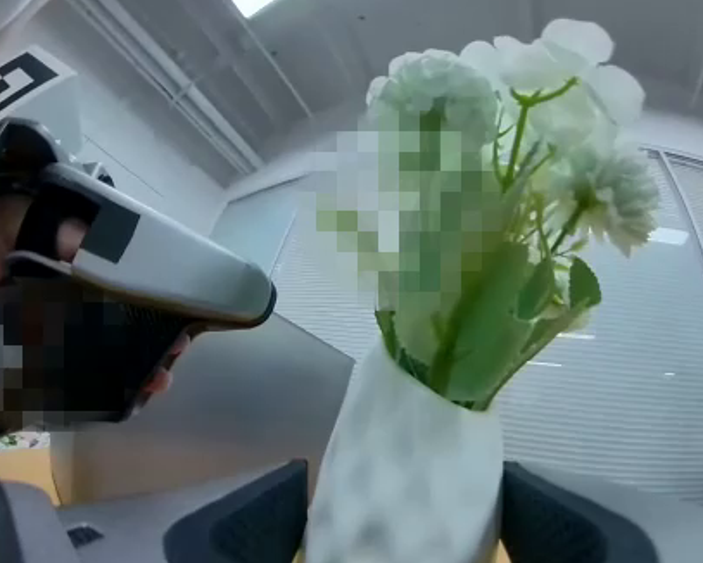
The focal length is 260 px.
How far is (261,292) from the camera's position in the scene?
0.114 metres

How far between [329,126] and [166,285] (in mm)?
2644

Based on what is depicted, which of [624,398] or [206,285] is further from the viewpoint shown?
[624,398]

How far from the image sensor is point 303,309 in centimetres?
132.0

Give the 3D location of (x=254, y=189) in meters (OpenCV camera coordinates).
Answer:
(-0.865, -0.831, 2.349)

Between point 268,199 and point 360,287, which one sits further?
point 268,199

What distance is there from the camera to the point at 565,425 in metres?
0.541

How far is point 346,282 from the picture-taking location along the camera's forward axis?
1.272 meters

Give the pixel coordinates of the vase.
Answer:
(399, 560)

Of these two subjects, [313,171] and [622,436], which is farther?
[313,171]

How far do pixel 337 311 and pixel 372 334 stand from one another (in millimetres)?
223

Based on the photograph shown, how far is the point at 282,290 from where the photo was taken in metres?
1.466

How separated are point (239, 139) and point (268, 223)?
1095mm

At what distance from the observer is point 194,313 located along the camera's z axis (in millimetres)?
100

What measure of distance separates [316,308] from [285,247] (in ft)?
1.797

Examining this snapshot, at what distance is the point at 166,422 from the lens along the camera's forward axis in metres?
0.186

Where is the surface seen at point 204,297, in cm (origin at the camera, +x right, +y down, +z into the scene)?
(-5.5, 0.4, 9.6)

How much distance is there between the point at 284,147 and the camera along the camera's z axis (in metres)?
2.545
